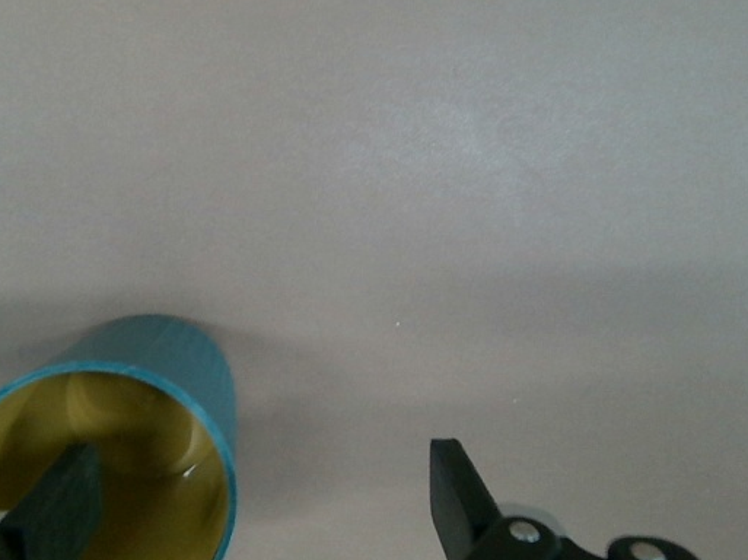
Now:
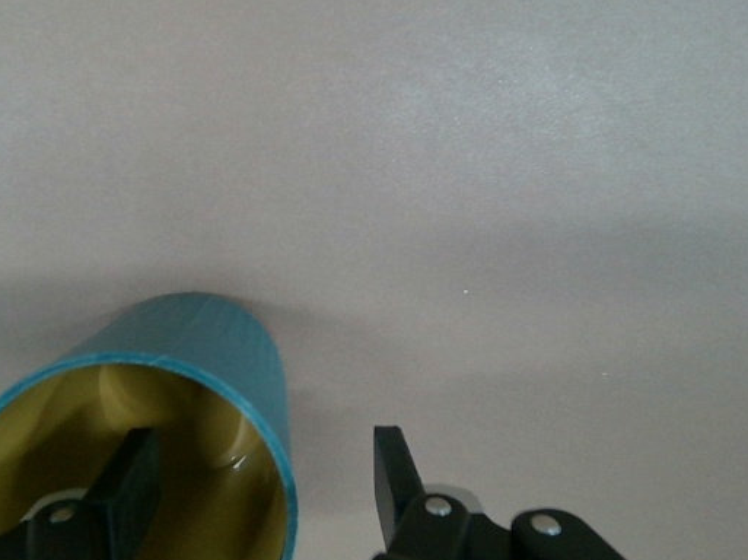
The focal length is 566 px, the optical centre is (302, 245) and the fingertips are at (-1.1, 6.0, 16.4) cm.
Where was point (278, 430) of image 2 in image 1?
[228, 439]
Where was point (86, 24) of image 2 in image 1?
[76, 73]
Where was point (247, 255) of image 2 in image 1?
[207, 284]
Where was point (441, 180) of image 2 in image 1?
[380, 226]
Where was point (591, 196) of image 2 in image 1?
[507, 246]
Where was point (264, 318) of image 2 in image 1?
[220, 340]
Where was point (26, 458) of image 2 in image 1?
[0, 464]
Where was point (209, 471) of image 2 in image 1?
[160, 479]
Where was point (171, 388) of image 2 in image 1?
[133, 397]
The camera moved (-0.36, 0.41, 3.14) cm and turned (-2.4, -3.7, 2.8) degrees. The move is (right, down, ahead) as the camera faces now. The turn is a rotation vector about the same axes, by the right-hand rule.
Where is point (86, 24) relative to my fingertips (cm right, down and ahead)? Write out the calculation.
Match in image 1: (76, 73)
Lens distortion: small
With the camera's turn undone = (76, 73) rotated by (2.4, 3.7, -2.8) degrees = (106, 62)
Shift in y = 62 - 24 = 38 px
Pixels from centre = 62 - 245 = -183 px
Depth = (focal length × move down - pixels from centre × move ahead) / shift = (566 × 0.41 - (-183) × 3.14) / 38 = (232.06 - (-574.62)) / 38 = 806.68 / 38 = 21.2 cm
Right of the camera ≈ -8.2 cm
Down from the camera ≈ -8.4 cm
Offset = (right, down, depth) - fingertips = (-8.2, -8.4, 21.2) - (-1.1, 6.0, 16.4) = (-7.1, -14.4, 4.8) cm
Between the fingers? no
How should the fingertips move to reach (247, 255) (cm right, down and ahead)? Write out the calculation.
Match in image 1: (207, 284)
Lens distortion: small
With the camera's turn undone = (207, 284) rotated by (2.4, 3.7, -2.8) degrees = (246, 264)
Shift in y = 264 - 255 = 9 px, too small to triangulate
Depth by eye ≈ 22.0 cm
Right of the camera = (x - centre x) × depth / focal length = (247 - 302) × 22.0 / 566 = -2.1 cm
Down from the camera = (y - centre y) × depth / focal length = (255 - 245) × 22.0 / 566 = 0.4 cm
Offset = (right, down, depth) - fingertips = (-2.1, 0.4, 22.0) - (-1.1, 6.0, 16.4) = (-1.0, -5.6, 5.6) cm
Between the fingers? no
